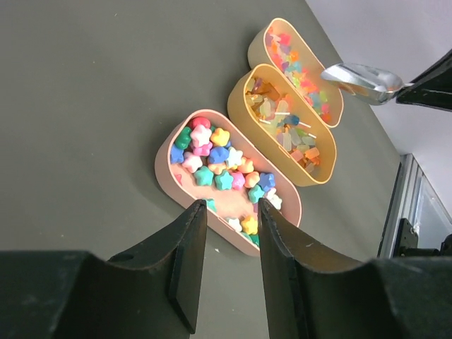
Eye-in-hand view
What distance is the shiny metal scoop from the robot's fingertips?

approximately 13.1 in

